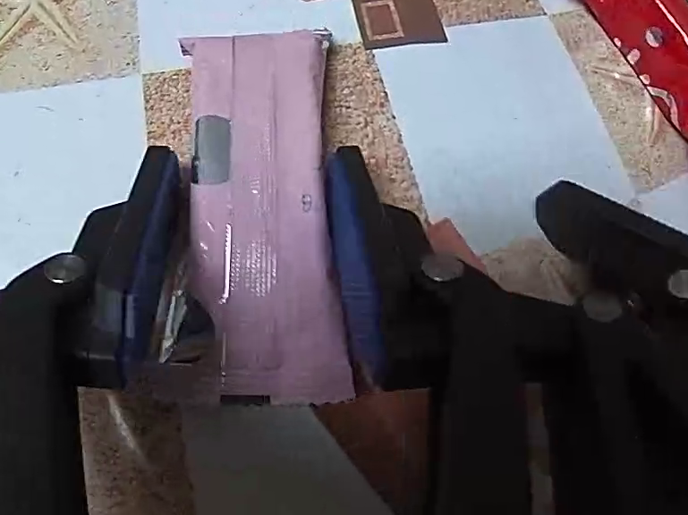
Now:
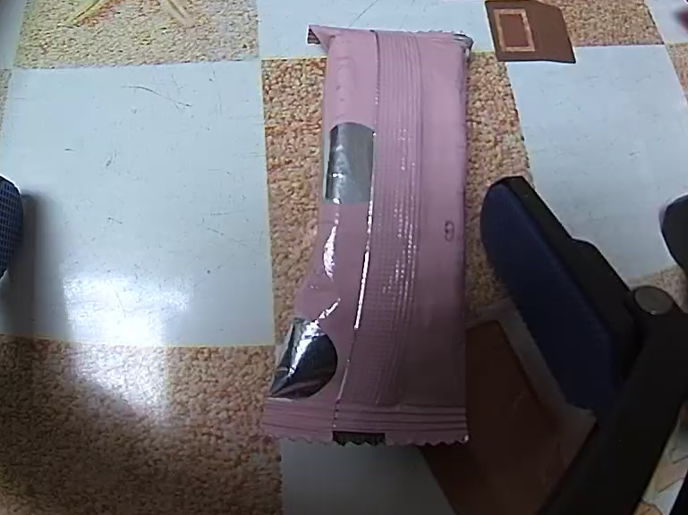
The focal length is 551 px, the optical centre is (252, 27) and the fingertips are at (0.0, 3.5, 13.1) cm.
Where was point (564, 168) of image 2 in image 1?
[440, 140]
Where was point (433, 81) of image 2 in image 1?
[287, 73]
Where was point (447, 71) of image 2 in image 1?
[301, 63]
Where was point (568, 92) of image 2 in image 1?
[441, 69]
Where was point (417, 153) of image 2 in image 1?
[272, 137]
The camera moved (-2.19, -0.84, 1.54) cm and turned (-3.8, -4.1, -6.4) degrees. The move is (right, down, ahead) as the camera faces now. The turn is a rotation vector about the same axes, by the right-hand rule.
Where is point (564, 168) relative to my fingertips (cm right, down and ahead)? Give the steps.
In image 1: (440, 140)
Lens distortion: too large to triangulate
Estimated depth ≈ 11.4 cm
Right of the camera ≈ 7.5 cm
Down from the camera ≈ 3.4 cm
From the fingertips = (right, down, depth) − fingertips = (7.5, 3.4, 11.4) − (0.0, 3.5, 13.1) = (7.5, -0.1, -1.7) cm
Would the fingertips close on that exact spot? no
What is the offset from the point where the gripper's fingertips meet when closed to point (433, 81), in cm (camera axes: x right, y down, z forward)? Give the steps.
In image 1: (287, 73)
Lens distortion: small
With the camera's turn undone = (287, 73) rotated by (3.8, 4.1, 6.4) degrees = (323, 42)
Shift in x = 323 − 433 = -110 px
Pixels from centre = 323 − 252 = 71 px
Depth = (focal length × move right − pixels from centre × move ahead) ÷ shift = (551 × (-2.19) − 71 × 1.54) ÷ (-110) = (-1206.69 − 109.34) ÷ (-110) = -1316.03 ÷ (-110) = 12.0 cm
Right of the camera ≈ 4.1 cm
Down from the camera ≈ 1.2 cm
From the fingertips = (right, down, depth) − fingertips = (4.1, 1.2, 12.0) − (0.0, 3.5, 13.1) = (4.1, -2.3, -1.1) cm
Would the fingertips close on that exact spot? no
